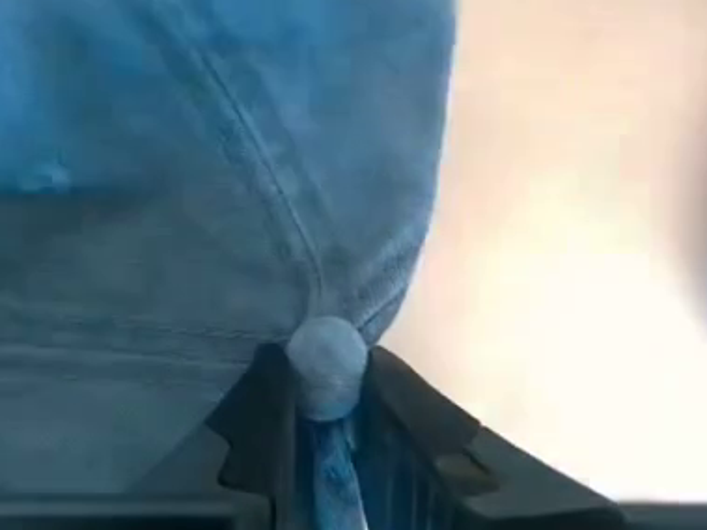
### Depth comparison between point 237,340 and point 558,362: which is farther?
point 558,362

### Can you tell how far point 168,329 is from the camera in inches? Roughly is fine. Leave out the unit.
5

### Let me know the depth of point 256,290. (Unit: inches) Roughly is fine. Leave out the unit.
5

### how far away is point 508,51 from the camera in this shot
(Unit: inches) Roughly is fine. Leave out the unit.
7

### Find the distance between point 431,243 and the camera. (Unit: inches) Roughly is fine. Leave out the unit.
6

